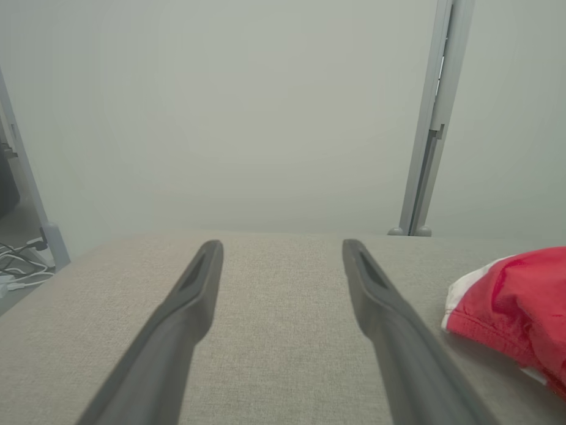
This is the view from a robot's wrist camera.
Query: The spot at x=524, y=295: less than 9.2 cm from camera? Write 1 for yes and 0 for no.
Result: 0
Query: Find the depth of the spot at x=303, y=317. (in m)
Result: It's 0.289 m away.
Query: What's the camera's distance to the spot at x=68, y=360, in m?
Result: The camera is 0.251 m from the spot at x=68, y=360.
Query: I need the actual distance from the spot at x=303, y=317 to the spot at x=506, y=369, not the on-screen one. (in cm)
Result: Roughly 17.4 cm.
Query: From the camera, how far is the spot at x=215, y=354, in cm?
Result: Roughly 25.0 cm from the viewpoint.
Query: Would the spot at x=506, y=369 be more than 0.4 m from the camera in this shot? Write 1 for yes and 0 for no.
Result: 0
